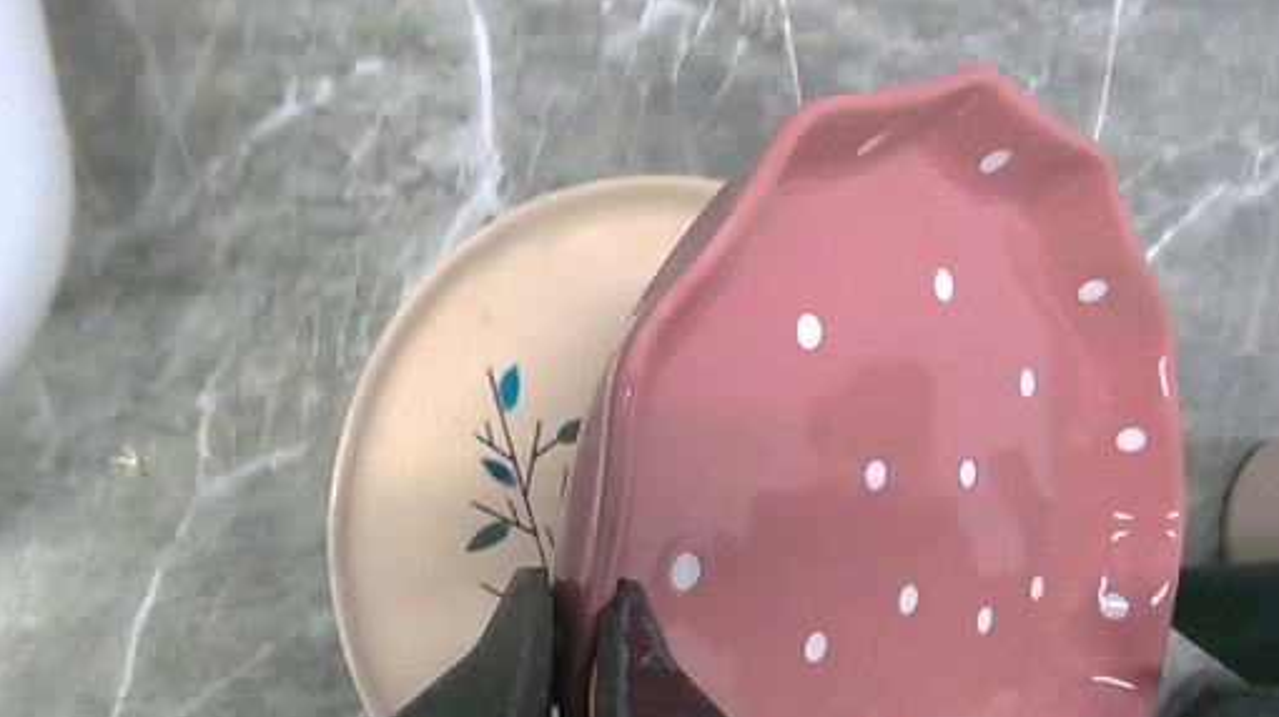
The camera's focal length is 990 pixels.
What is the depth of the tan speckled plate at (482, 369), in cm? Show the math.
Real size ≈ 15.5 cm
Opposite edges: (358, 687), (581, 186)
Size in the image = √((581 - 358)² + (687 - 186)²) = 548 px
Distance = focal length × real size / size in the image = 990 × 15.5 / 548 = 28.0 cm
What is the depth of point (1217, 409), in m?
0.414
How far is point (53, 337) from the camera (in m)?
0.234
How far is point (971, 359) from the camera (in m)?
0.199
